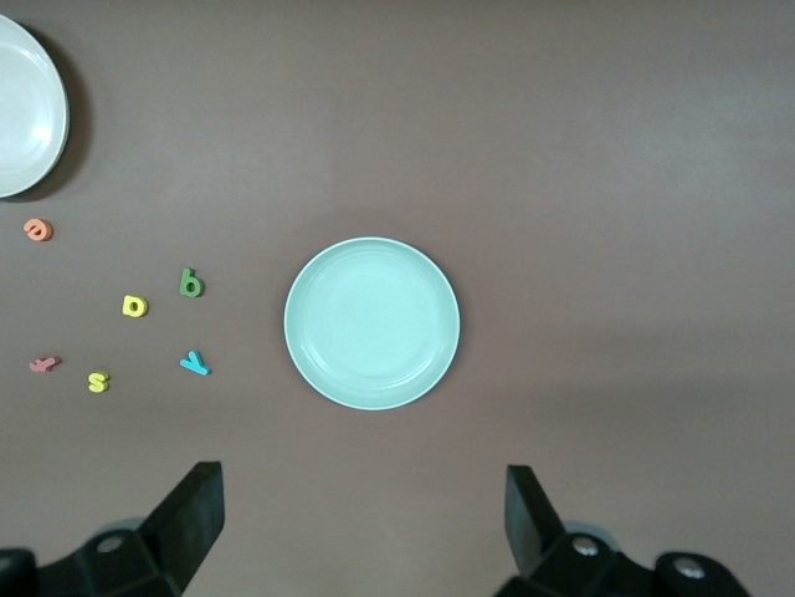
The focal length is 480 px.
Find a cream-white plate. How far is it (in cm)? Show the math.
Pixel: (25, 106)
Edge pixels: (34, 39), (34, 185)
Apparent size = 185 - 39 = 146 px
Physical size ≈ 15.5 cm
Depth = focal length × physical size / apparent size = 480 × 15.5 / 146 = 51.0 cm
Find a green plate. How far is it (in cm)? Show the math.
Pixel: (372, 323)
Edge pixels: (283, 323), (460, 323)
Apparent size = 460 - 283 = 177 px
Physical size ≈ 19.9 cm
Depth = focal length × physical size / apparent size = 480 × 19.9 / 177 = 54.0 cm
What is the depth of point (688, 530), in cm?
58.7
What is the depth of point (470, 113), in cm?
52.9
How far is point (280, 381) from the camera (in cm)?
58.3
